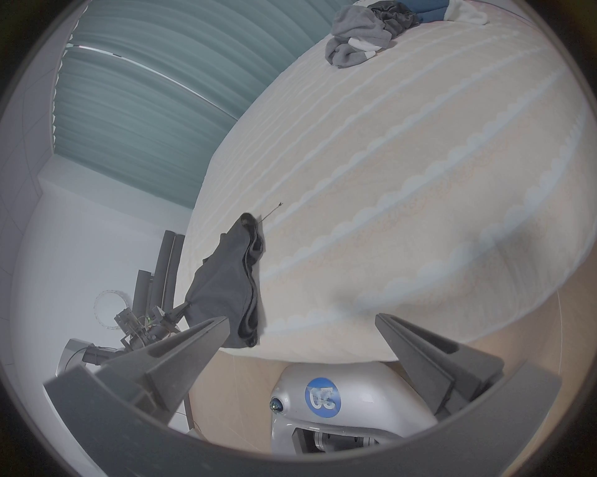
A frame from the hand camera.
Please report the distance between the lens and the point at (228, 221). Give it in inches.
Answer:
From the viewpoint of this photo, the point at (228, 221) is 15.8 in away.
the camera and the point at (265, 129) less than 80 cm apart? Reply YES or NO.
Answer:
YES
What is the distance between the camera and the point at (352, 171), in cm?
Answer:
Looking through the camera, the point at (352, 171) is about 17.8 cm away.
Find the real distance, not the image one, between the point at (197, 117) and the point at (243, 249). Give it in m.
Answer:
A string stretched from the point at (197, 117) to the point at (243, 249) would measure 1.757 m.
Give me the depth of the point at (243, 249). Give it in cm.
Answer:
In camera coordinates, the point at (243, 249) has a depth of 26.1 cm.
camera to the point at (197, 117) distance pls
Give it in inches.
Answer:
Measured from the camera, the point at (197, 117) is 46.3 in away.
